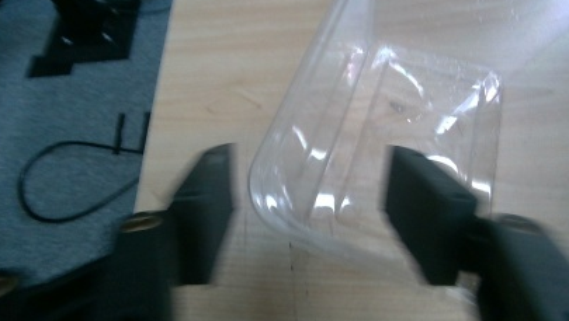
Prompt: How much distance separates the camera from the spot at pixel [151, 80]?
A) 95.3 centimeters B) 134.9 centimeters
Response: A

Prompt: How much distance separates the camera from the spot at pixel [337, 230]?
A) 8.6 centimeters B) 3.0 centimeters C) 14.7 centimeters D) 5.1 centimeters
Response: C

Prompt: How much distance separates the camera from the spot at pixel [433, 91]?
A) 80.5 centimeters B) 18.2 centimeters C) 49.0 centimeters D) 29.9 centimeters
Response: B

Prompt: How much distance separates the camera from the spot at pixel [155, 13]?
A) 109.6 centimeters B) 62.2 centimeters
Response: A

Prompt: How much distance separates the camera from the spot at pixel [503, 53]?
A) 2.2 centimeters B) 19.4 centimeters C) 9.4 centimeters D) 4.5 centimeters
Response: B

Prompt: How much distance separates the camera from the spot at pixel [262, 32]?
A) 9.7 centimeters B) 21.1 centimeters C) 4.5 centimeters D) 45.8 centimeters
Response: B

